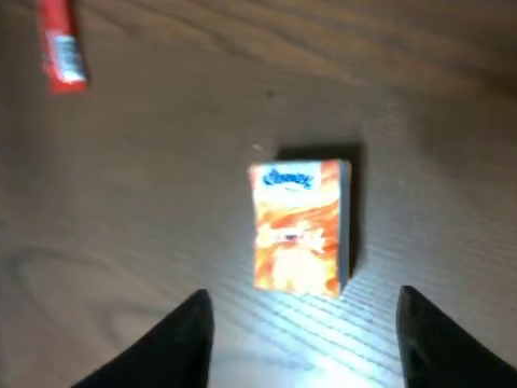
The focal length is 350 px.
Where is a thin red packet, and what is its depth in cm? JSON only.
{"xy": [63, 64], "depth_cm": 26.4}
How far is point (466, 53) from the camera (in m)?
0.180
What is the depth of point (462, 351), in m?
0.062
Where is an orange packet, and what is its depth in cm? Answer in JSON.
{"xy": [299, 189], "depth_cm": 18.9}
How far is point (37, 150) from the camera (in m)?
0.295
